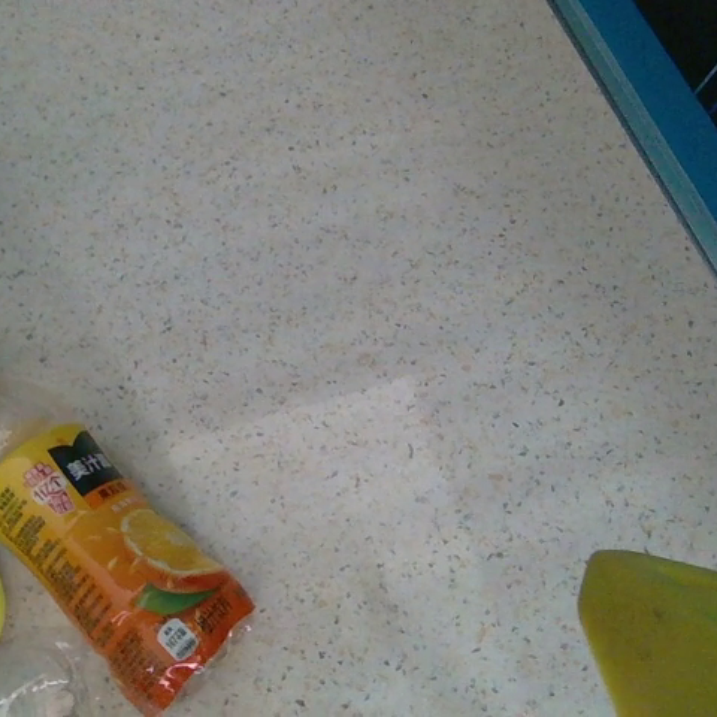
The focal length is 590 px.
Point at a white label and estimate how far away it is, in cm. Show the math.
Pixel: (177, 638)
Opposite edges: (163, 625), (192, 653)
Span in the image = sqrt((192 - 163)^2 + (653 - 625)^2) = 40 px
Actual span: about 1.5 cm
Distance = focal length * actual span / span in the image = 590 * 1.5 / 40 = 22.1 cm
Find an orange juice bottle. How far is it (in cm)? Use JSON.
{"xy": [150, 601], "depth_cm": 23.0}
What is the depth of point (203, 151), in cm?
38.1
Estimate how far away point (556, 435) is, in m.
0.307
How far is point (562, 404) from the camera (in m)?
0.313
